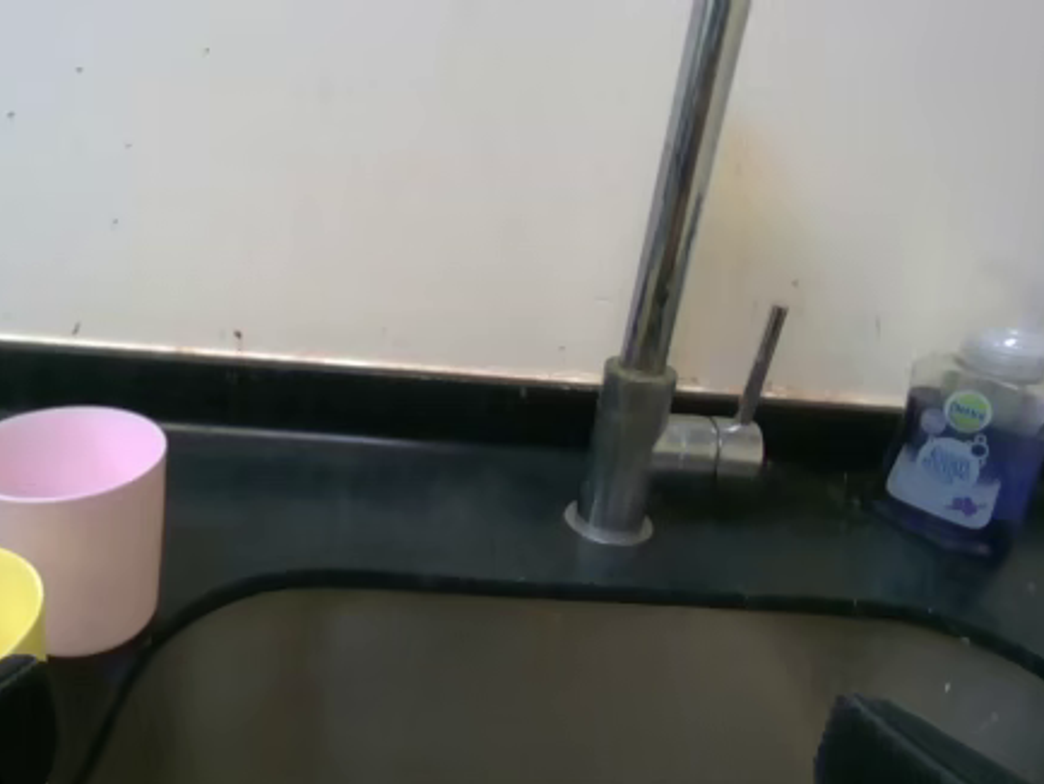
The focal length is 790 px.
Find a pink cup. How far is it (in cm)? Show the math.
Position in the image: (63, 467)
Edge pixels: (58, 410), (58, 655)
Apparent span = 655 - 410 = 245 px
Real span ≈ 10.2 cm
Depth = focal length × real span / apparent span = 790 × 10.2 / 245 = 32.9 cm
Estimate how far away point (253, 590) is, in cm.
37.6
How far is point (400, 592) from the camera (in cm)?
39.0
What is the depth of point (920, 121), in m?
0.447
